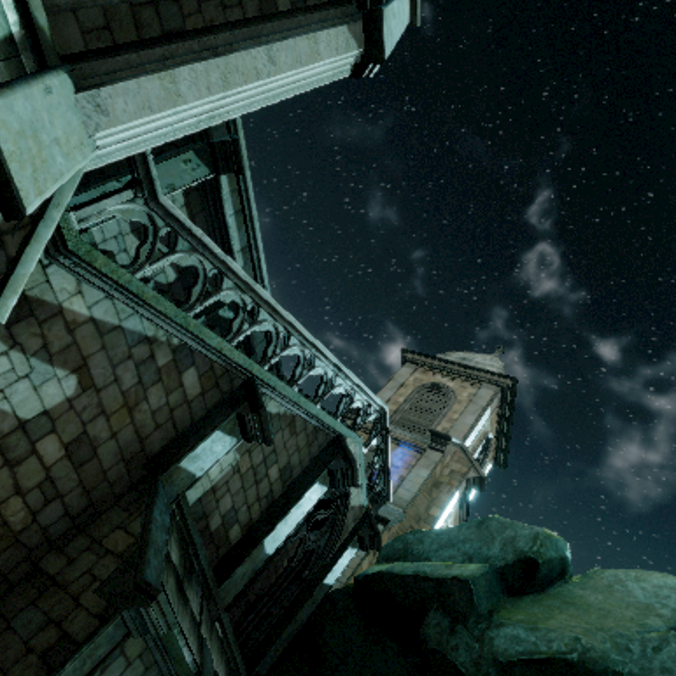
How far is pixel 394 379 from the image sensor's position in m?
28.0

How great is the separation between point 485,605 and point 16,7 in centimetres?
1067

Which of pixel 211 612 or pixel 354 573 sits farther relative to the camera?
pixel 354 573

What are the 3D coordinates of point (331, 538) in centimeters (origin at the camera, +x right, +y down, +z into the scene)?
(-21, 510, 1388)

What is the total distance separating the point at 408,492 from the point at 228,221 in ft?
42.6

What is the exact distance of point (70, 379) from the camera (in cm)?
670

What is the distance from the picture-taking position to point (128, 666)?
7.24 m

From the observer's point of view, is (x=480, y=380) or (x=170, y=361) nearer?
(x=170, y=361)

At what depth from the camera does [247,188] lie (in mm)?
11755

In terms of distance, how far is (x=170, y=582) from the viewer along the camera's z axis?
296 inches

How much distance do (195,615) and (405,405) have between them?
18.4 meters

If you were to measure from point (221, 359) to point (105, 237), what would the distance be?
306 cm

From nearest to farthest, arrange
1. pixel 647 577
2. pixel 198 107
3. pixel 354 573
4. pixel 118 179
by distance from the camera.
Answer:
pixel 198 107
pixel 118 179
pixel 647 577
pixel 354 573

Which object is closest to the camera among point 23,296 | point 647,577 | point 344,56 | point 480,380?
point 23,296

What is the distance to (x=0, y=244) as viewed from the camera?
5.01 meters

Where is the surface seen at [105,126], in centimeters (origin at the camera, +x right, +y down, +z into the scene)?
(-225, -201, 535)

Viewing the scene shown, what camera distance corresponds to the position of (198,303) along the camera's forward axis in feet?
26.7

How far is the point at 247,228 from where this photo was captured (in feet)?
39.8

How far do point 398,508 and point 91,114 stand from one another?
57.2 feet

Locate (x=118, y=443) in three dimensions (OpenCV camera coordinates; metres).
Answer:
(-3.10, 1.50, 7.54)

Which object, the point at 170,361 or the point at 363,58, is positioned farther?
the point at 363,58

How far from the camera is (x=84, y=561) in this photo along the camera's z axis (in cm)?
668

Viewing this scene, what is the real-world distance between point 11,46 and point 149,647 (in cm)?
732
